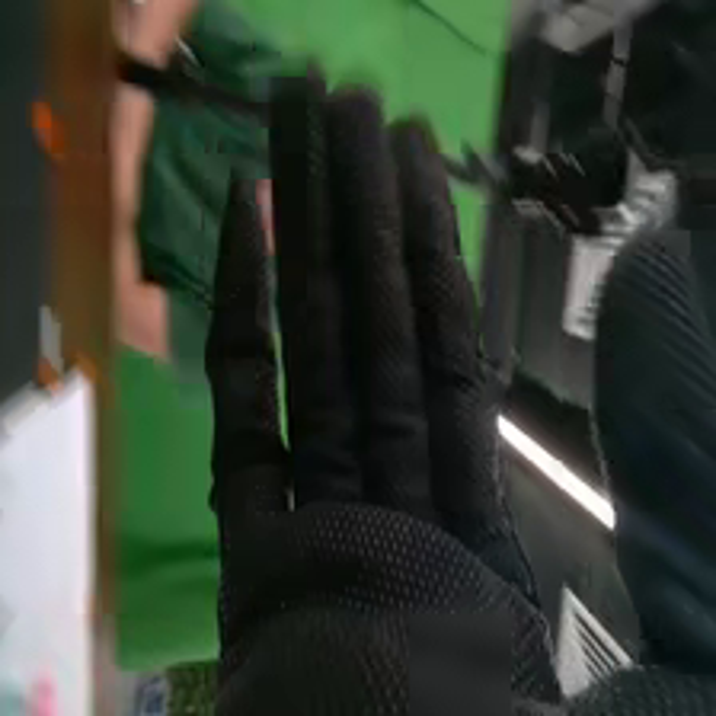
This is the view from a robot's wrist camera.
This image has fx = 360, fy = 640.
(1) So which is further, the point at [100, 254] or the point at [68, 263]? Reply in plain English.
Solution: The point at [100, 254].
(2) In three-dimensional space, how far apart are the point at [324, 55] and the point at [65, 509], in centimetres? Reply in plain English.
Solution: That's roughly 116.3 centimetres.
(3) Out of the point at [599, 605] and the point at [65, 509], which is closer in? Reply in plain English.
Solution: It's the point at [65, 509].
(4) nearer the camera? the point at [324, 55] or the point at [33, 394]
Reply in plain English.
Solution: The point at [33, 394], by the look of it.
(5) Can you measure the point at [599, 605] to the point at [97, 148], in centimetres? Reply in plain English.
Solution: Just about 267.0 centimetres.
